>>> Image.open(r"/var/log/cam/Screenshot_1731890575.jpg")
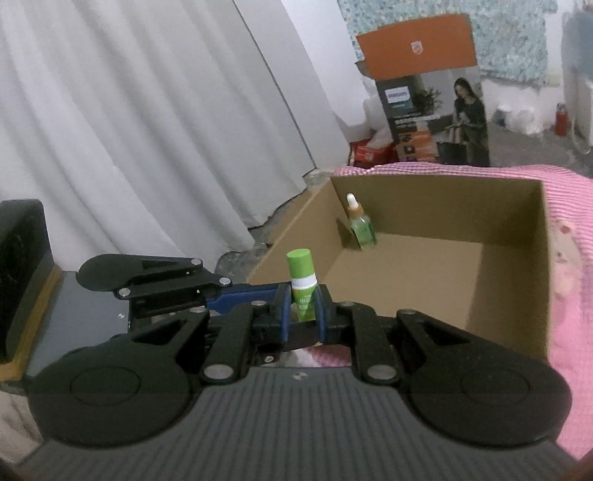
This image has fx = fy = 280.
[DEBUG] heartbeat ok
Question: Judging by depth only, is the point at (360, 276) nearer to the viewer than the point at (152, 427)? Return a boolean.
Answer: false

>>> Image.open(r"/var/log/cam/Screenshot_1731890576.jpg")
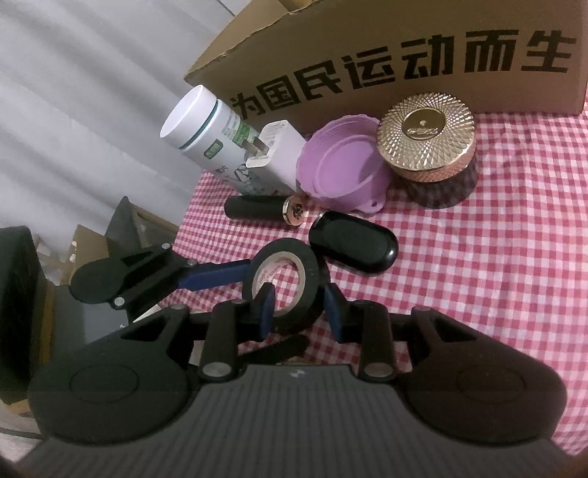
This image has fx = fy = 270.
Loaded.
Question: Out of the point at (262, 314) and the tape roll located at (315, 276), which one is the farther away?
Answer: That's the tape roll located at (315, 276).

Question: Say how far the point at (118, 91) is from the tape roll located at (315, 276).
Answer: Around 1.17 meters.

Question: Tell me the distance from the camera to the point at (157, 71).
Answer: About 0.95 meters from the camera.

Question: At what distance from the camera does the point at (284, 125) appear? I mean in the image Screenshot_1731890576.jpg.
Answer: The depth is 0.20 meters.

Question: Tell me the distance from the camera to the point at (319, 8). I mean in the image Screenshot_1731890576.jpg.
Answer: It's 0.12 meters away.

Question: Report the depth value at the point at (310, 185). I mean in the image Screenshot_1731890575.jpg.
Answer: 1.66 meters from the camera.

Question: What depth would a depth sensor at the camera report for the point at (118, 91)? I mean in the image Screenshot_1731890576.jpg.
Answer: 0.85 meters, roughly.

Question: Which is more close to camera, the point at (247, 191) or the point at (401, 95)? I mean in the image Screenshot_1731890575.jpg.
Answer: The point at (401, 95), I think.

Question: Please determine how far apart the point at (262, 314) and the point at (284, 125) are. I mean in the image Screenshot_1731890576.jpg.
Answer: Around 0.15 meters, point to point.

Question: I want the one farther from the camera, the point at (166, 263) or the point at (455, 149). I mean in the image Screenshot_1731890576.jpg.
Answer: The point at (166, 263), it's more distant.

